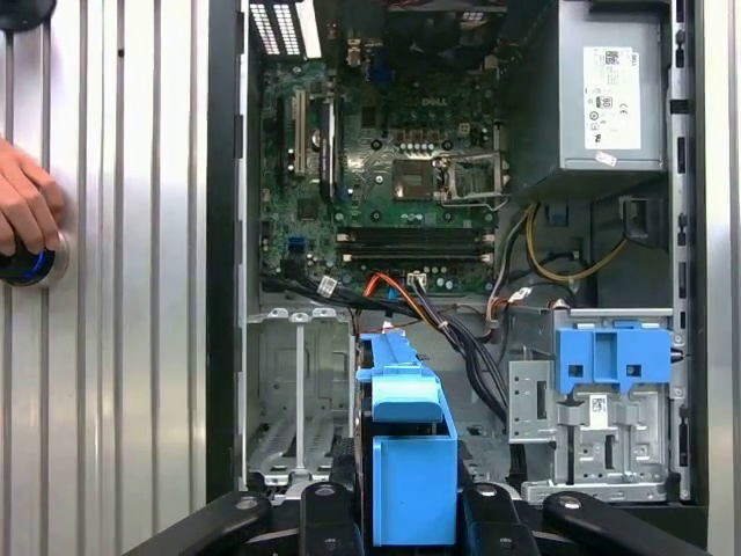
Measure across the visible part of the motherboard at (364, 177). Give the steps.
Real size ≈ 24.3 cm
Edge pixels: (262, 176), (497, 180)
Apparent size = sqrt((497 - 262)^2 + (180 - 176)^2) = 235 px
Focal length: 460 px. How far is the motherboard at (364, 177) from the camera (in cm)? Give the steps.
Depth = focal length * real size / apparent size = 460 * 24.3 / 235 = 47.6 cm
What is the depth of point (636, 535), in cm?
9.7
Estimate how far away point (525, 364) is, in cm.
33.4
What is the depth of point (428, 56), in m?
0.415
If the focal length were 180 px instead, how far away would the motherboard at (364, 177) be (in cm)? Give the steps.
Depth = focal length * real size / apparent size = 180 * 24.3 / 235 = 18.6 cm
